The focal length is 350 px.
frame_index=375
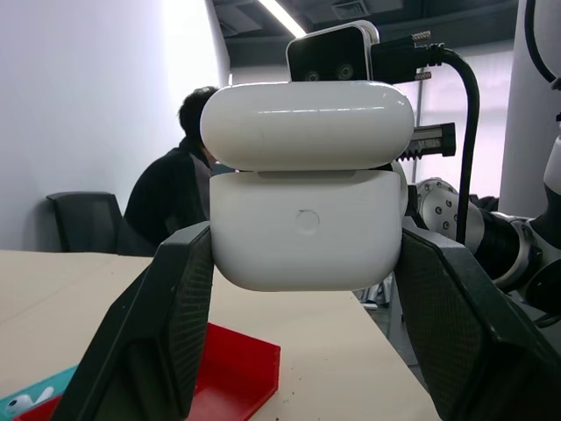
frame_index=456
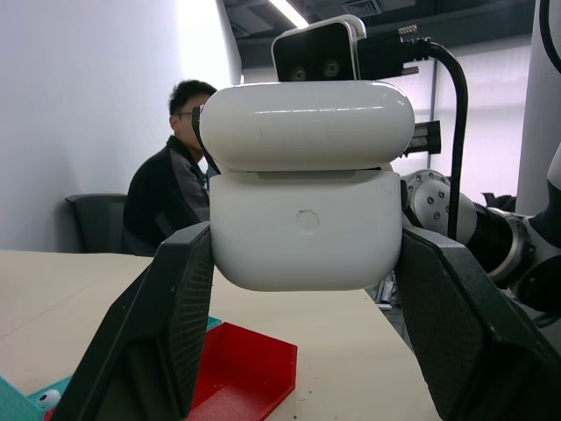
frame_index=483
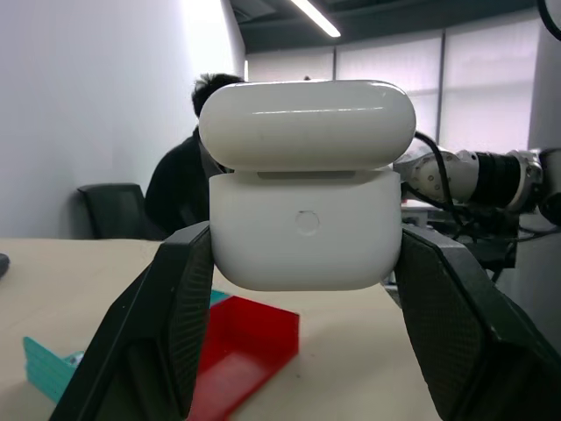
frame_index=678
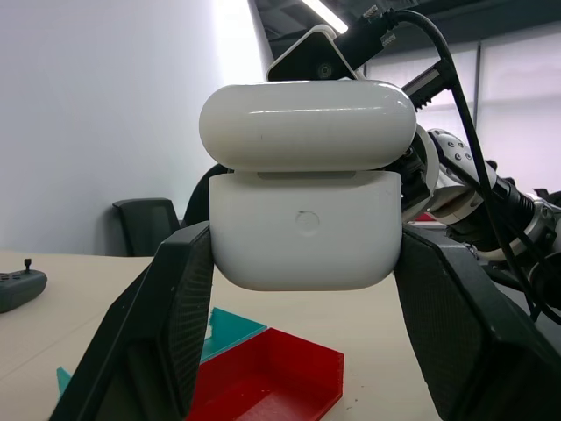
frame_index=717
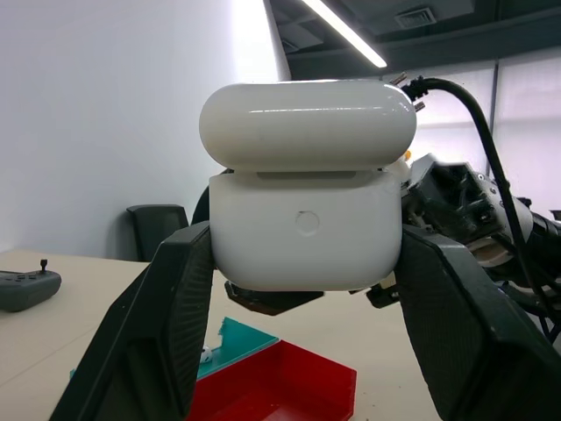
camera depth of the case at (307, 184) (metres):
0.086
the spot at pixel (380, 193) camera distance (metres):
0.084
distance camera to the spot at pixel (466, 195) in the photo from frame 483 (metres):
0.343
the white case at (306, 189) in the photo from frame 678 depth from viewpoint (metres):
0.086
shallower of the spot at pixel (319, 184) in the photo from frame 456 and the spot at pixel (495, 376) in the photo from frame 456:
spot at pixel (495, 376) in the photo from frame 456
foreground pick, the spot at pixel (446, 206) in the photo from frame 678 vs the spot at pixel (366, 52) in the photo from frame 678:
spot at pixel (366, 52) in the photo from frame 678
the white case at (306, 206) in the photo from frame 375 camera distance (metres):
0.086
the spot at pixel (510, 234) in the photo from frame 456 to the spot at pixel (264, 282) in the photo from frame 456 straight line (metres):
0.245
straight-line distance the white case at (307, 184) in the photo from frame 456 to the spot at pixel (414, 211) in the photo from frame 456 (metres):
0.175
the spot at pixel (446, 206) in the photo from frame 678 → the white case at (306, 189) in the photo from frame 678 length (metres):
0.239
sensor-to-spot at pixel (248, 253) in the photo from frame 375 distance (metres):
0.086
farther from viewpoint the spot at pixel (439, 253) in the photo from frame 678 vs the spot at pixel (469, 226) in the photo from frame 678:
spot at pixel (469, 226) in the photo from frame 678
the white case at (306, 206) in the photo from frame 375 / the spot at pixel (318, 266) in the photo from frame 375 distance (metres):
0.016
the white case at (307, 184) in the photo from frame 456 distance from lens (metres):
0.089
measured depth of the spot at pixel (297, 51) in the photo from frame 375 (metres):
0.179
